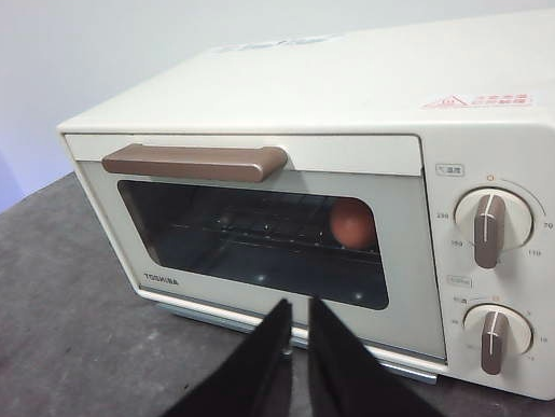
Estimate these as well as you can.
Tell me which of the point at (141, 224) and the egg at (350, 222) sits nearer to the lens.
The egg at (350, 222)

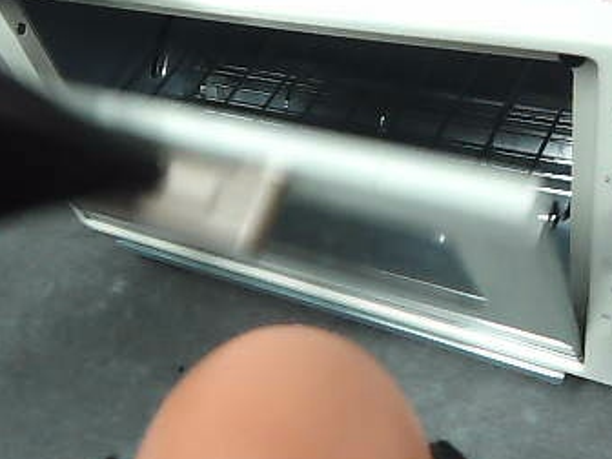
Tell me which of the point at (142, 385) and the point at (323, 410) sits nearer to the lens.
The point at (323, 410)

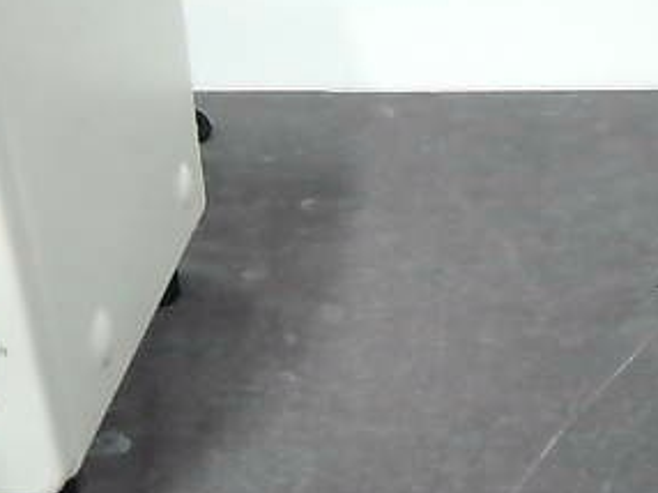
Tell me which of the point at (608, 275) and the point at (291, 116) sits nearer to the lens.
The point at (608, 275)

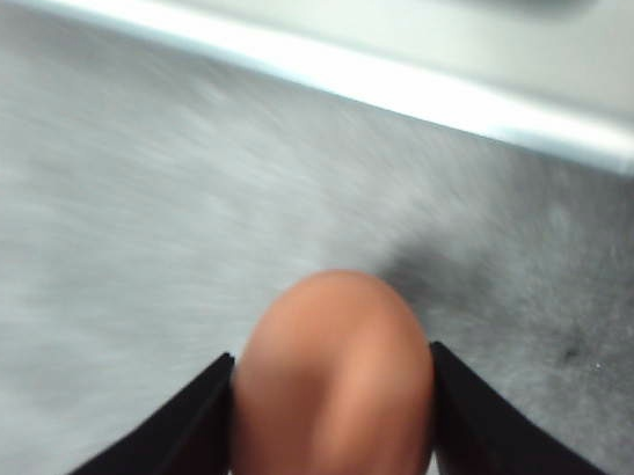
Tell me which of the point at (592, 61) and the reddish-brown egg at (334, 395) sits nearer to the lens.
The reddish-brown egg at (334, 395)

